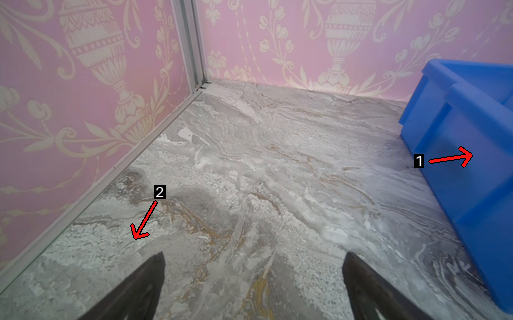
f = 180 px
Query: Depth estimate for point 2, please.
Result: 6.7 inches
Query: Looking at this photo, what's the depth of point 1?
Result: 6.5 inches
